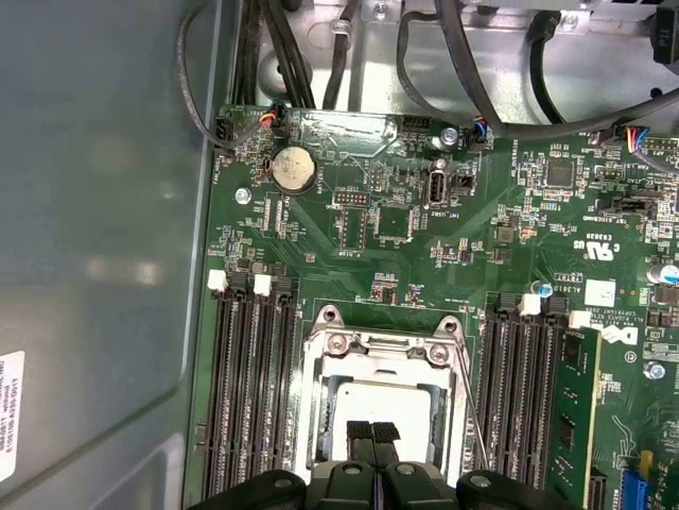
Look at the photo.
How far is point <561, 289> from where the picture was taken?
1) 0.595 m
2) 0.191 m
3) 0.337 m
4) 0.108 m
2
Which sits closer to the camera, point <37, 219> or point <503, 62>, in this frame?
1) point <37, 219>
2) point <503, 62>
1
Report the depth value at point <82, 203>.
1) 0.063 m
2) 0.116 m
2
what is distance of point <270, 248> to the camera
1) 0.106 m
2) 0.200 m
2
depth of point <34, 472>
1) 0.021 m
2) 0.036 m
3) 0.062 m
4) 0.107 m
4
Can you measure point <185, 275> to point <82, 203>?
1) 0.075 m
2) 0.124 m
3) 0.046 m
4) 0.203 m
1
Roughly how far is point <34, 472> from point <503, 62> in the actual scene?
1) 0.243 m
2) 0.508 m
1
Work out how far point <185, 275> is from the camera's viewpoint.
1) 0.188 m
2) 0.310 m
1
